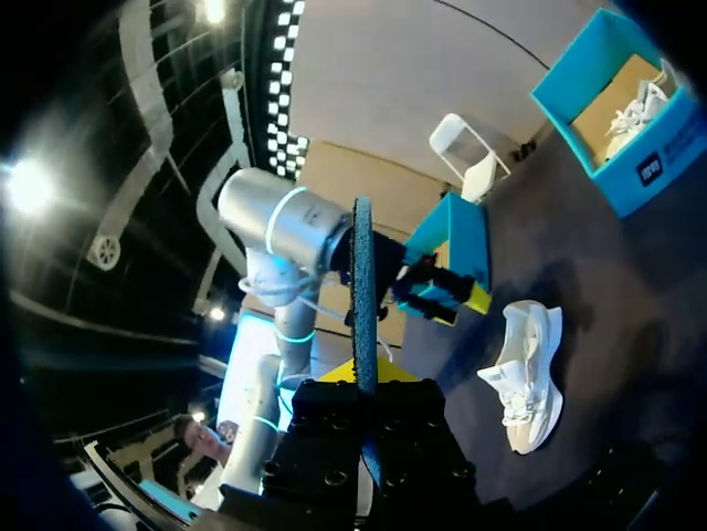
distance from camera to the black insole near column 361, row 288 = 8.6 cm.
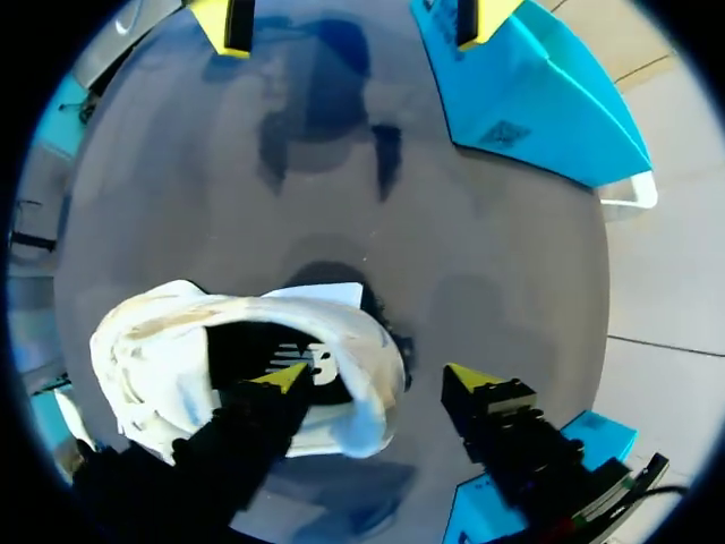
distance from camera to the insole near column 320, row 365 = 14.4 cm.
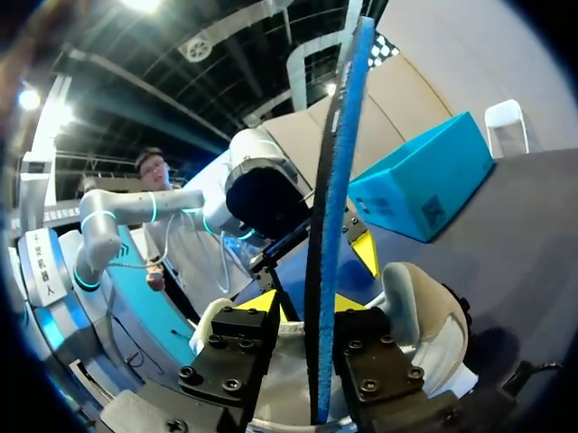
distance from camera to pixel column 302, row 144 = 194.7 cm.
